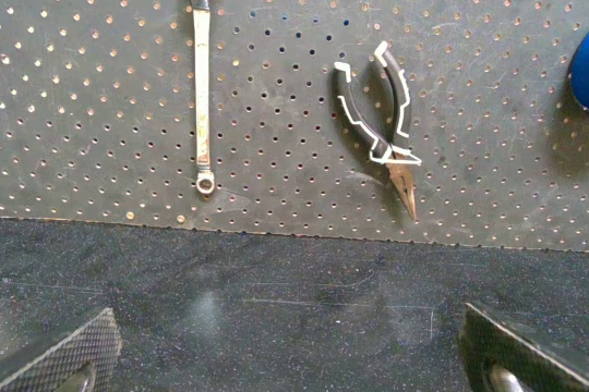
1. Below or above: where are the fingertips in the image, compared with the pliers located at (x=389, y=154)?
below
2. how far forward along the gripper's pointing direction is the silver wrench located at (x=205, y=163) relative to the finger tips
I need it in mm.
250mm
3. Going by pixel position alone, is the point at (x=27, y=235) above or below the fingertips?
above
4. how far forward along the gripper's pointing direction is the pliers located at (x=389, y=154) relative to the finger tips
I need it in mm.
249mm
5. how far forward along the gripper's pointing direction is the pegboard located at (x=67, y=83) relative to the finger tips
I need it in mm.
246mm
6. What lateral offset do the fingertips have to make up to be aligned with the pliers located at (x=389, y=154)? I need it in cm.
9.6cm to the right
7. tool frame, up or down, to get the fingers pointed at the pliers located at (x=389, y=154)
down
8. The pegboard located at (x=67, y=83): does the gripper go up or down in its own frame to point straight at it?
up
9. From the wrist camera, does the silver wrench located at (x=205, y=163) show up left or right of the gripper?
left
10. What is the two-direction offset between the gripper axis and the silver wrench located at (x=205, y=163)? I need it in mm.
80mm to the left and 49mm down
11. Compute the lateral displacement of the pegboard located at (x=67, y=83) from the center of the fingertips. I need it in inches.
7.7in to the left
